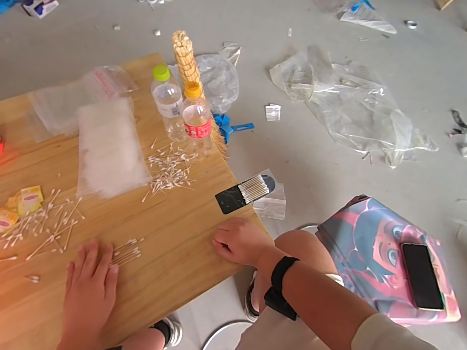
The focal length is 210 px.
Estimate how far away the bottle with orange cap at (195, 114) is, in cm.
52.0
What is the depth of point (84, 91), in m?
0.646
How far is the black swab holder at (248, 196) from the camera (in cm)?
57.9
